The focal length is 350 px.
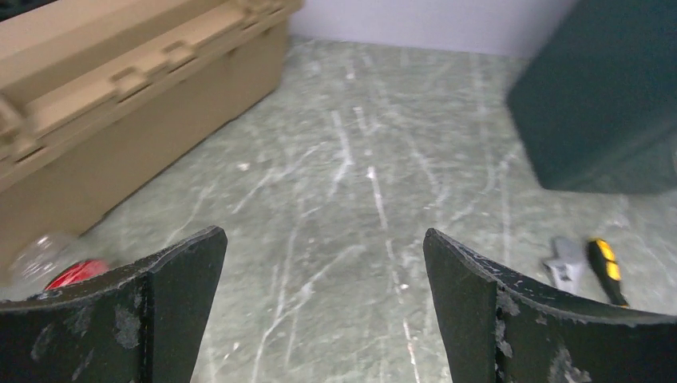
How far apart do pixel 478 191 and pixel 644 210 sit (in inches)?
12.27

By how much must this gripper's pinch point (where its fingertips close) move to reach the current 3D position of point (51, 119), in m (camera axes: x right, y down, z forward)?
(-0.192, -0.069, 0.087)

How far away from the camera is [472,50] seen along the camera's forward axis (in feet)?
2.264

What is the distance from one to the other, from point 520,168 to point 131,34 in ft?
1.824

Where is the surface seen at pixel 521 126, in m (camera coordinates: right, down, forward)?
(0.318, -0.116, 0.592)

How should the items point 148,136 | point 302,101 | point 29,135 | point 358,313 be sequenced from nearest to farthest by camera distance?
point 29,135, point 148,136, point 358,313, point 302,101

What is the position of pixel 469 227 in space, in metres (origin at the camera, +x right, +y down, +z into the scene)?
(0.186, 0.048, 0.488)

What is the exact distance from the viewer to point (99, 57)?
25.6cm

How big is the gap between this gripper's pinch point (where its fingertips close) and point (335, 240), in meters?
0.290

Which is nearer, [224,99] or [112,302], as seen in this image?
[112,302]

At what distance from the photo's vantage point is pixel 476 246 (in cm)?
47.5

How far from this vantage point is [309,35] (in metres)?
0.612

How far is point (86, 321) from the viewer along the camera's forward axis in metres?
0.067

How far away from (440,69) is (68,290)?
0.671 m

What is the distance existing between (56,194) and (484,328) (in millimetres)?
360

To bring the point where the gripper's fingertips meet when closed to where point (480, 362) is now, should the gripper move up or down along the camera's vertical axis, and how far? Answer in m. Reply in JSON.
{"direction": "down", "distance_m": 0.027}

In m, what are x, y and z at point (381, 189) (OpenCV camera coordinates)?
(0.062, -0.006, 0.488)

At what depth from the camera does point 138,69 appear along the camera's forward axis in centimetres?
27.3

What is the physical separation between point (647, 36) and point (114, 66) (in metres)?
0.545

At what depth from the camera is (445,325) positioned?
120mm

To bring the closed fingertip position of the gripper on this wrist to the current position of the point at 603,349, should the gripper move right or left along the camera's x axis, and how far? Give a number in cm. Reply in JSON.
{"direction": "right", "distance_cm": 4.6}

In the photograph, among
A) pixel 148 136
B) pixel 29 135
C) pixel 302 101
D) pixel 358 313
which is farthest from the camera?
pixel 302 101

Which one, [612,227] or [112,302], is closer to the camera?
[112,302]

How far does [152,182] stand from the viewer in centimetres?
42.4

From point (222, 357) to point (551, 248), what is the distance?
1.519 feet

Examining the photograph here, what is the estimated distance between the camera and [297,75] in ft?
1.840

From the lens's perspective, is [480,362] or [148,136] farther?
[148,136]
